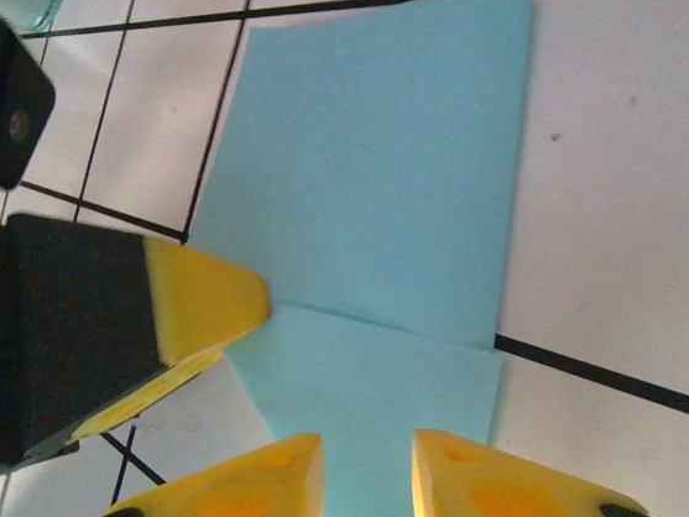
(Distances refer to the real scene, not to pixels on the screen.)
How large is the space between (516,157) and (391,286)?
2.05 inches

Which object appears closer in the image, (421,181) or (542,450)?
(542,450)

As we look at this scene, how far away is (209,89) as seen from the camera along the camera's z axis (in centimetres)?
22.1

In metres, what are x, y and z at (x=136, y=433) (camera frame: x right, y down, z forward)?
(-0.092, 0.077, 0.214)

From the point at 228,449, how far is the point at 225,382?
2.5cm

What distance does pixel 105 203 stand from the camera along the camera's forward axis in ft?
0.85

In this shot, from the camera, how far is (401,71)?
0.534ft

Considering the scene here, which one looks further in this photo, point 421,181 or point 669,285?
point 421,181

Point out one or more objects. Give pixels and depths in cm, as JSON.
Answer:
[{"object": "paper", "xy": [380, 186], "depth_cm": 16.0}]

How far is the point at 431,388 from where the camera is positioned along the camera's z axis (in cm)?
13.9

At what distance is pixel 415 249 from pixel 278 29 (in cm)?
11.5

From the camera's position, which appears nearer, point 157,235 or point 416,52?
point 416,52

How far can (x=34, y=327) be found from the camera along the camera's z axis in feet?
0.39

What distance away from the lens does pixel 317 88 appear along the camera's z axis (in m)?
0.18

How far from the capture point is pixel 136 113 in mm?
254

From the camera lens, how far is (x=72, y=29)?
0.31m

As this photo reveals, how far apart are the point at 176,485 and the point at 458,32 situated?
145 mm

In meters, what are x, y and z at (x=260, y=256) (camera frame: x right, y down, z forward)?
(-0.032, -0.001, 0.187)
